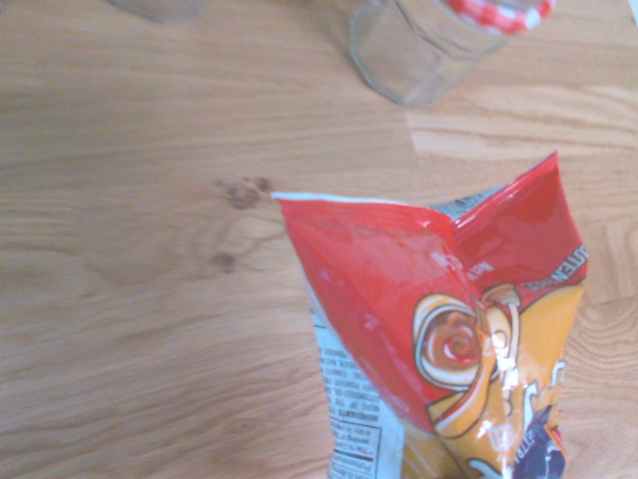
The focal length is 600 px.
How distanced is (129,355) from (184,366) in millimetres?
27

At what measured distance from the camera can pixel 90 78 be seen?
0.317 metres

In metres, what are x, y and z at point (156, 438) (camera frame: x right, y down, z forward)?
(-0.078, 0.097, 0.288)

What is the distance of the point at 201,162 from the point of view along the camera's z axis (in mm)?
330

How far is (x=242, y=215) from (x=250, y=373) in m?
0.085

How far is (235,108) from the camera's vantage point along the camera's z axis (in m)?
0.347

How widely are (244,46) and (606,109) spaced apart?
30.3 centimetres

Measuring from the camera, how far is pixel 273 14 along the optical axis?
377 millimetres

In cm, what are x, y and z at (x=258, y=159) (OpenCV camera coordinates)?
(-3.5, -4.3, 34.5)

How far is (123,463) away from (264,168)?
6.60 inches

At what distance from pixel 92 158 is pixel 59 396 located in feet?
0.382

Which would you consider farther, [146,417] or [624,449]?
[624,449]

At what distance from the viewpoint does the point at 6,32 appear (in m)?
0.307

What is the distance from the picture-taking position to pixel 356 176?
37.1 centimetres

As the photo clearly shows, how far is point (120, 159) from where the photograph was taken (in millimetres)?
314

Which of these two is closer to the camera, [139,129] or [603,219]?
[139,129]

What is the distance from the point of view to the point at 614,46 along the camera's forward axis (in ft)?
1.705

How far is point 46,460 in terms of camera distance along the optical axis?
26.7 cm

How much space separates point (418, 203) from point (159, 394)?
0.193 metres

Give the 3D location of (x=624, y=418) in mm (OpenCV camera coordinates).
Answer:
(202, 123, 405)
